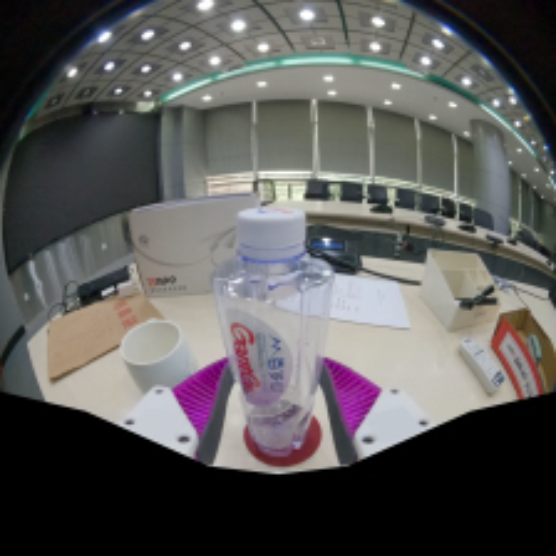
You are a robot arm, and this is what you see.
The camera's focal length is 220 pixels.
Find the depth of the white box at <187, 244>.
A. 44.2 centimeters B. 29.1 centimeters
A.
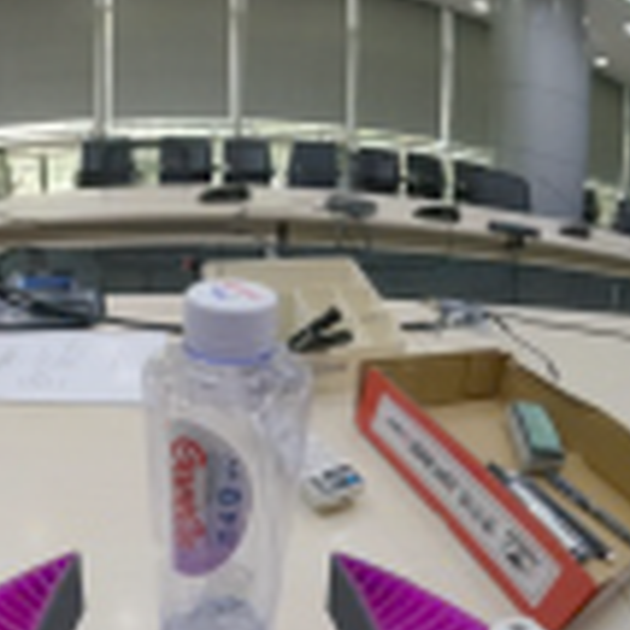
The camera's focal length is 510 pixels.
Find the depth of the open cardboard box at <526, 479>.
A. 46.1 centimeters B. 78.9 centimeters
A.
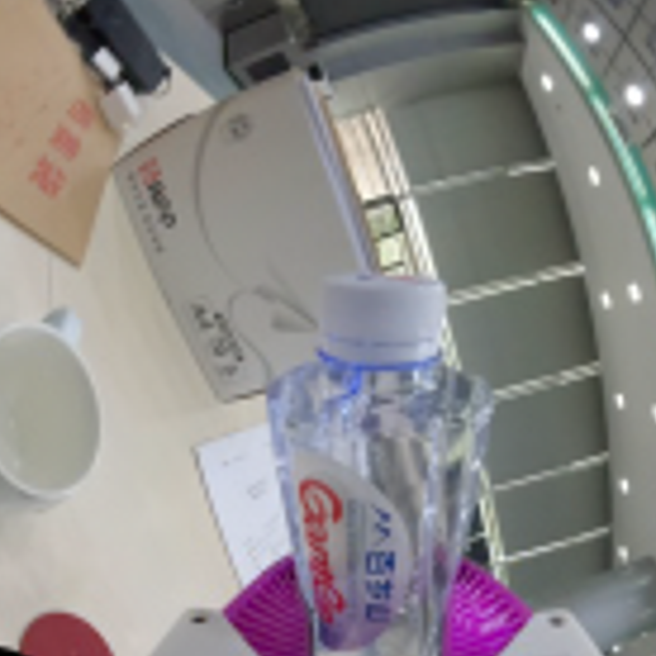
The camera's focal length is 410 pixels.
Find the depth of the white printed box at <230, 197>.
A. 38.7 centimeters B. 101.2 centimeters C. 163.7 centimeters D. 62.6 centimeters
A.
